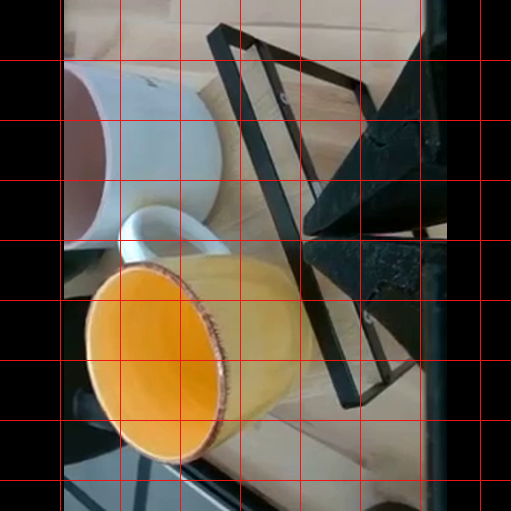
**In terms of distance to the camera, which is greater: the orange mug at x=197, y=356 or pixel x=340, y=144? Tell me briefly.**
Pixel x=340, y=144, it's more distant.

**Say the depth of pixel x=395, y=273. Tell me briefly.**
Close to 66 mm.

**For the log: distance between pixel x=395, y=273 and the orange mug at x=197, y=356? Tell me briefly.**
About 208 mm, straight-line.

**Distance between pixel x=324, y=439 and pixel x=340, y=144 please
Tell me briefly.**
I'd say 277 mm.

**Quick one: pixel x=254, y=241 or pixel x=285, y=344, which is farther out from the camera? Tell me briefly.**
Pixel x=254, y=241 sits farther back.

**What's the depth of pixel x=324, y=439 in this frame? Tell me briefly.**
475 mm, roughly.

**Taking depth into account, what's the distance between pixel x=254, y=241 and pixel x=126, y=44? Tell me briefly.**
Around 391 mm, point to point.

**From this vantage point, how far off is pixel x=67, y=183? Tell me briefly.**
300 mm from the camera.

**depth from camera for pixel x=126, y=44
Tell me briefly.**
580 mm.

